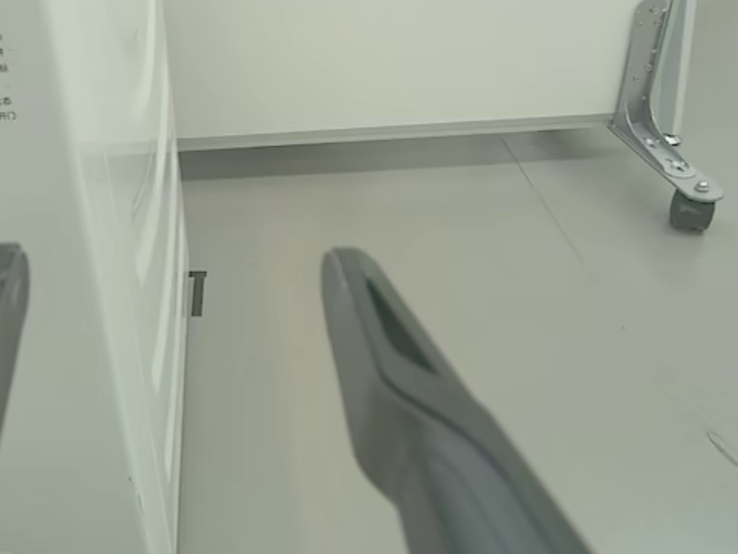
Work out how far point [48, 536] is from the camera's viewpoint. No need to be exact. Point [48, 536] is at a depth of 41 centimeters.
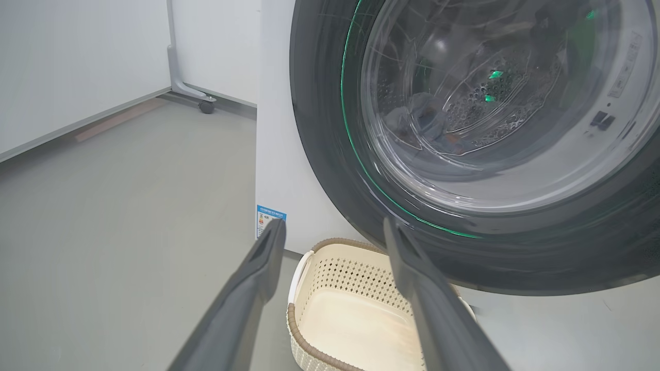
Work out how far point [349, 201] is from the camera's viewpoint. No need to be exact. Point [349, 201] is at a depth of 31 centimeters.
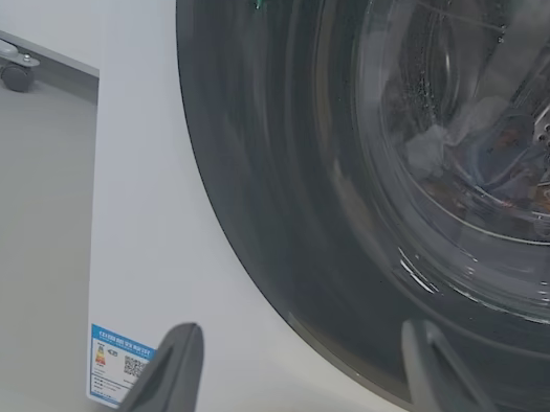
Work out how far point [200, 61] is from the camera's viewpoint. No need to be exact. Point [200, 61] is at a depth of 22 centimeters.
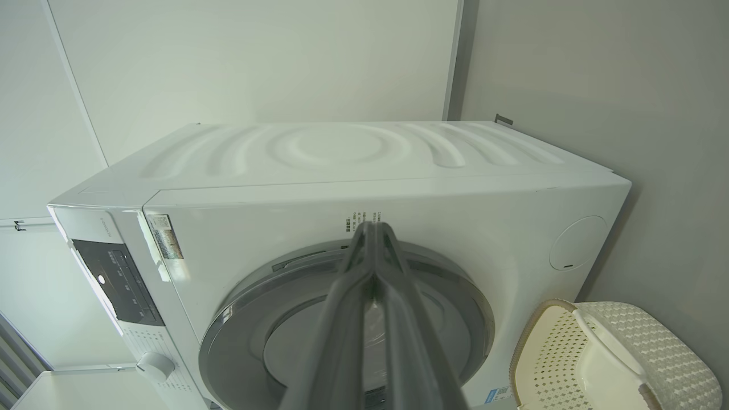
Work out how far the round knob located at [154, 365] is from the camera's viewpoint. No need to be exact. The round knob located at [154, 365] is at a depth of 39 centimeters.
